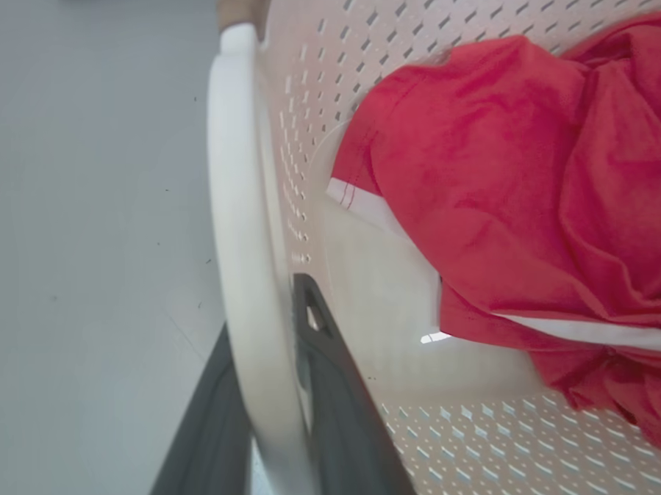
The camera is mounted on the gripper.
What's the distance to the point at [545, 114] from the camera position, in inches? around 7.7 inches
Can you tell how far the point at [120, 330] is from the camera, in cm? around 22.4 centimetres
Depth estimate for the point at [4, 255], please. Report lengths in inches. around 8.4 inches
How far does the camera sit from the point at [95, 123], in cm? around 21.6 centimetres
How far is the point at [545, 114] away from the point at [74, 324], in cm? around 30.8 centimetres
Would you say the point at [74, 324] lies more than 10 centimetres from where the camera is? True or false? true
